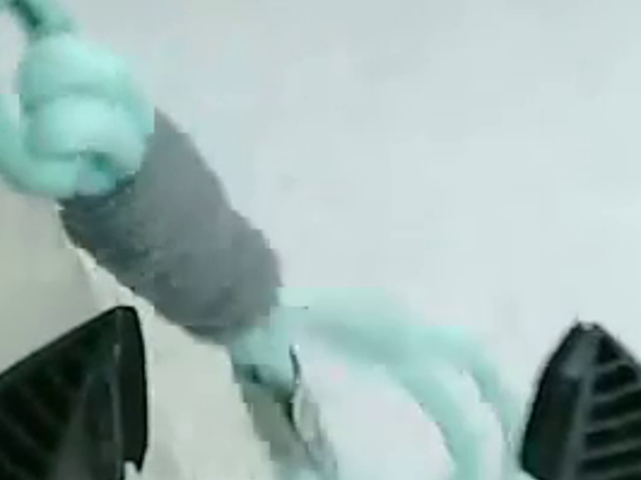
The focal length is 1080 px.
Seen from the camera, the point at (x=162, y=336) lies at a depth of 31.6 cm.
The point at (x=177, y=73) is at a depth of 36.4 cm.
The z-distance from the camera to the point at (x=227, y=22) is 37.5 cm.
The point at (x=266, y=88) and the point at (x=393, y=416) differ in depth, and the closer of them is the point at (x=393, y=416).
The range from the camera to the point at (x=615, y=198) is 33.5 cm.
The point at (x=584, y=312) is at a depth of 31.7 cm.
